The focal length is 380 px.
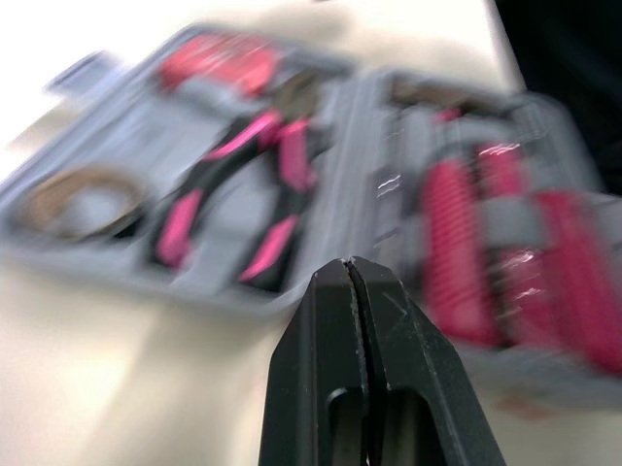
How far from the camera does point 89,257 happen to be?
0.132 meters

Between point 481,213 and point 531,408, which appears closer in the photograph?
point 531,408

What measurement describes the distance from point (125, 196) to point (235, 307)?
62 millimetres

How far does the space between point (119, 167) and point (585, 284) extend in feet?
0.646

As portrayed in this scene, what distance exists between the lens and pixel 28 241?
0.130 metres

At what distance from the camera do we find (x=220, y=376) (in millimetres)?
120

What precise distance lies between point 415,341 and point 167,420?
8.3cm

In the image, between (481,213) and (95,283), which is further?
(481,213)

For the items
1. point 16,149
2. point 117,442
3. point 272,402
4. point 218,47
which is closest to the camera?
point 272,402

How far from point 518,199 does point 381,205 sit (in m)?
0.068

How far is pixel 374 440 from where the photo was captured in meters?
0.060

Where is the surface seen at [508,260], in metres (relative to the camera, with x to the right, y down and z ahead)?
(0.080, 0.011, 0.156)

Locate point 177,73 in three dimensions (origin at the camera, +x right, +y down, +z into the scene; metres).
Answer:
(-0.075, -0.089, 0.207)

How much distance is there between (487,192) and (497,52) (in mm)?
227

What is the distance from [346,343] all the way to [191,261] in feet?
0.278

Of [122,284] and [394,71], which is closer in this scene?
[122,284]

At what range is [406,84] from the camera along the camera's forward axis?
237 millimetres

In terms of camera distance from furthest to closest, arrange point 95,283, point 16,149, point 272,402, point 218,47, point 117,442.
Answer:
point 218,47, point 16,149, point 95,283, point 117,442, point 272,402

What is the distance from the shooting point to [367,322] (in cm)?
6.6

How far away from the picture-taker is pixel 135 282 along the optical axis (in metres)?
0.131

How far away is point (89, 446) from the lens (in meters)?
0.103

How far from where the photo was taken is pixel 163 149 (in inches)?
6.73

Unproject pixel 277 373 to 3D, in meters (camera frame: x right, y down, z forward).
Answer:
(-0.006, 0.023, 0.062)
